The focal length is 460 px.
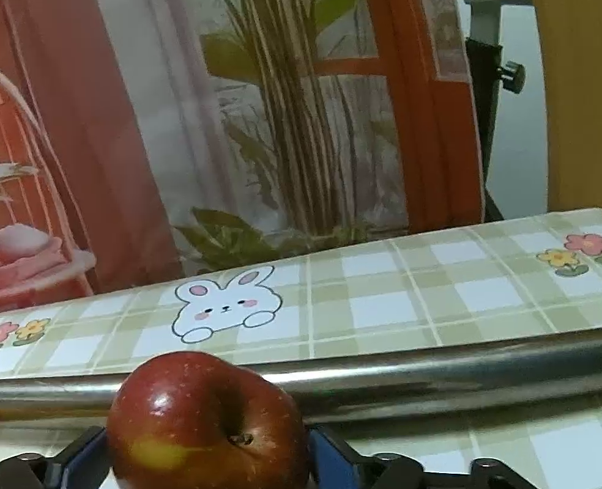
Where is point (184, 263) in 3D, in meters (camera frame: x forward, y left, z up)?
(0.555, 0.144, -0.022)

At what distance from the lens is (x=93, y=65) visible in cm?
44.7

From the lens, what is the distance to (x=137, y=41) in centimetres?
44.3

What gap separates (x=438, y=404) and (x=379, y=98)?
1.292 ft

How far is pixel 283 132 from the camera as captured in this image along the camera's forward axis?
0.501 meters

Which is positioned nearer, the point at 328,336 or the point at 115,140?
the point at 328,336

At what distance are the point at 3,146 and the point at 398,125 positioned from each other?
1.519ft

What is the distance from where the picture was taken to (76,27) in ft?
1.394

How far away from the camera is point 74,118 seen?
1.537 ft

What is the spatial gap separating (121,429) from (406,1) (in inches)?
19.74

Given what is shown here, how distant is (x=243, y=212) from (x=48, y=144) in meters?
0.247

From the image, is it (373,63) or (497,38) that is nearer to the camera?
(373,63)

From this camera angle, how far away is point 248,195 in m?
0.528

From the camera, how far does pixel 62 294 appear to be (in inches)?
21.61

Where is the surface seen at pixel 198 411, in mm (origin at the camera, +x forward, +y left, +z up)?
(107, 25, -42)

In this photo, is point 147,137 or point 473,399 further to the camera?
point 147,137

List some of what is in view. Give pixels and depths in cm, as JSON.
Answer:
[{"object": "steel pole", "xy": [475, 368], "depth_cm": 16.5}, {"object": "red apple", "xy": [209, 440], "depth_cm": 10.6}]

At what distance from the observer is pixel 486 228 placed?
0.338 meters
